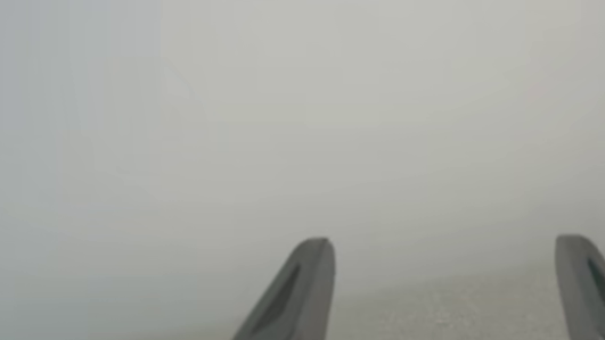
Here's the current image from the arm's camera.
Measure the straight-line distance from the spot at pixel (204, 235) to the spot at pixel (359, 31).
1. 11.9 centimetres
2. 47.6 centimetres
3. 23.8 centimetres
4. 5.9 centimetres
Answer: 3. 23.8 centimetres
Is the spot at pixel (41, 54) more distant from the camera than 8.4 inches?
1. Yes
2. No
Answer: 1. Yes
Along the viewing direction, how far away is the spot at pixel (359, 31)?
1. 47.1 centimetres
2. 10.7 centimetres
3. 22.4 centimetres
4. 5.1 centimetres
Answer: 1. 47.1 centimetres
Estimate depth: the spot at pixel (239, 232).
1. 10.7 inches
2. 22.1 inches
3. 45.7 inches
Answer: 2. 22.1 inches
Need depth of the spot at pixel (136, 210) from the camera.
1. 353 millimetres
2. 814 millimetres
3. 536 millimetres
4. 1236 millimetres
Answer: 3. 536 millimetres
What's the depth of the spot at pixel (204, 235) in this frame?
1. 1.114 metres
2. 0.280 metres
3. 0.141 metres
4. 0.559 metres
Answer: 4. 0.559 metres
